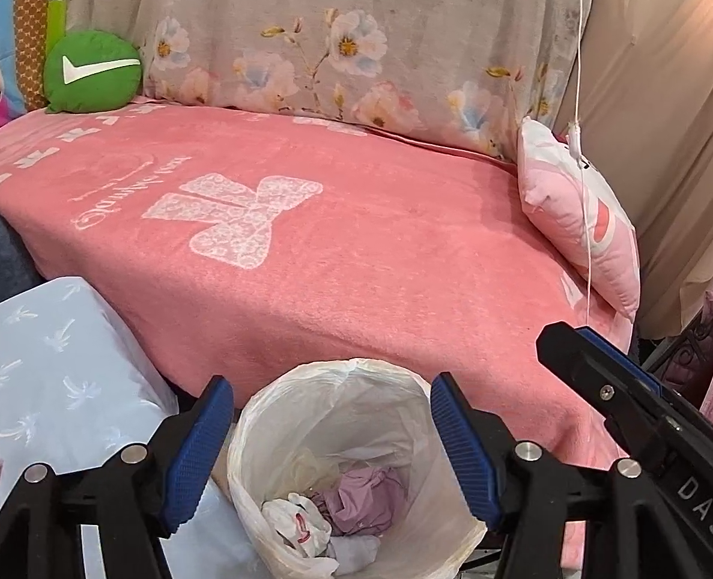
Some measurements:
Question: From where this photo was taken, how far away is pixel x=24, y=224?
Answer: 45.7 cm.

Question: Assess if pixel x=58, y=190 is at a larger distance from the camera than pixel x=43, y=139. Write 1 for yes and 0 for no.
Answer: 0

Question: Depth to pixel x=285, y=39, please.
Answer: 78.2 cm.

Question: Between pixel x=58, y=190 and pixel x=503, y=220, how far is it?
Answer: 83.1 cm.

